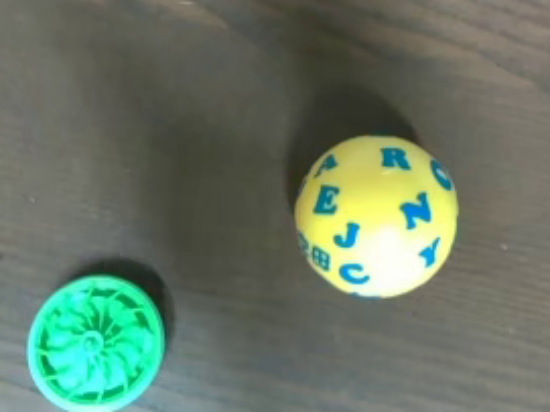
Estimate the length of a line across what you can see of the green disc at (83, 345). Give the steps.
Real span ≈ 5.2 cm
Edges: (27, 345), (163, 345)
Span in pixels = 163 − 27 = 136 px
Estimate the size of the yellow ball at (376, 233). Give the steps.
Real span ≈ 6.2 cm
Edges: (376, 136), (376, 297)
Span in pixels = 297 − 136 = 161 px
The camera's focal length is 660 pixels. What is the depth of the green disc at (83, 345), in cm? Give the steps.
Distance from the camera = focal length × real span ÷ span in pixels = 660 × 5.2 ÷ 136 = 25.2 cm
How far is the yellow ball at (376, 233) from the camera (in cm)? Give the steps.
Distance from the camera = focal length × real span ÷ span in pixels = 660 × 6.2 ÷ 161 = 25.4 cm
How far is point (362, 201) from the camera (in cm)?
24.4
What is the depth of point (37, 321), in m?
0.256
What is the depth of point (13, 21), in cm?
31.6
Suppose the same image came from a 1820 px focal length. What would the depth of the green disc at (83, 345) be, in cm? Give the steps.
Distance from the camera = focal length × real span ÷ span in pixels = 1820 × 5.2 ÷ 136 = 69.6 cm
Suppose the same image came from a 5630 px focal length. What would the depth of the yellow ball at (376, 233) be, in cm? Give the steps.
Distance from the camera = focal length × real span ÷ span in pixels = 5630 × 6.2 ÷ 161 = 216.8 cm
